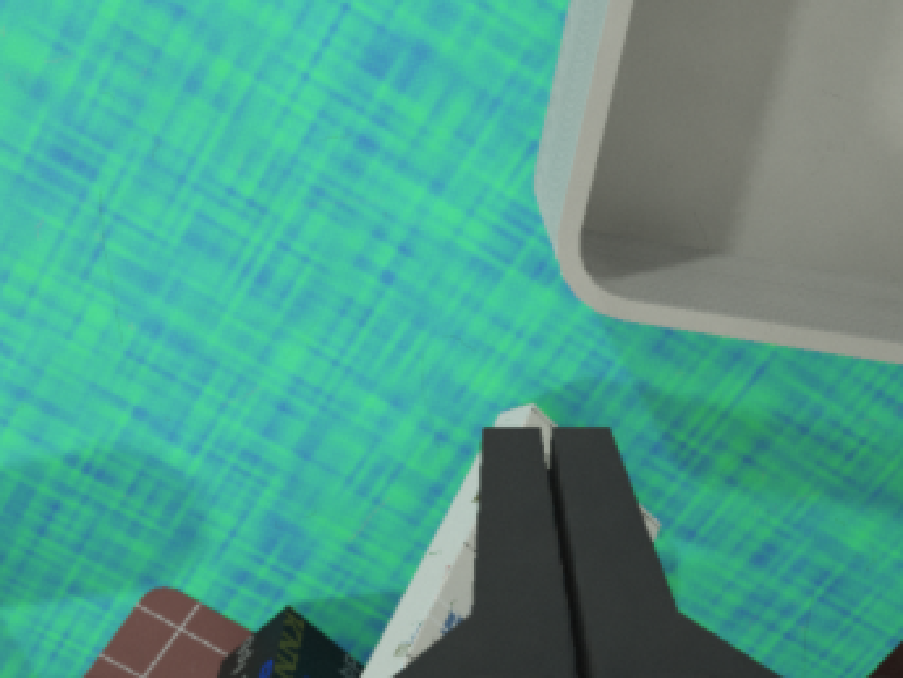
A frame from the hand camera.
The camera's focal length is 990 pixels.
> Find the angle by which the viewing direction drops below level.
Approx. 66°.
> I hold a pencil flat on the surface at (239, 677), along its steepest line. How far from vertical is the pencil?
Approx. 0°.
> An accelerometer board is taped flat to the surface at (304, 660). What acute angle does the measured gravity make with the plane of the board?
Approx. 0°.
